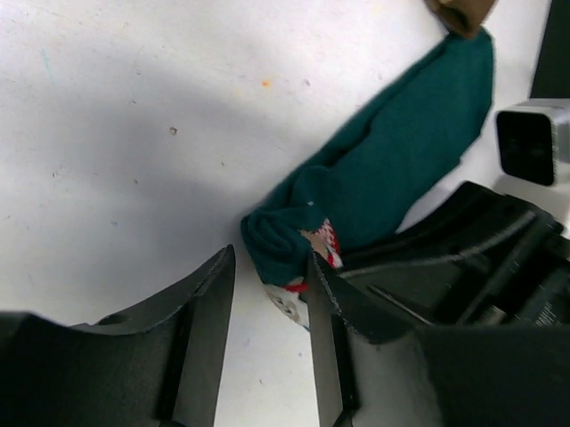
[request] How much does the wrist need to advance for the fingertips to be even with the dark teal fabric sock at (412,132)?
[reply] around 8.5 cm
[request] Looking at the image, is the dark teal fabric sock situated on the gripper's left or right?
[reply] right
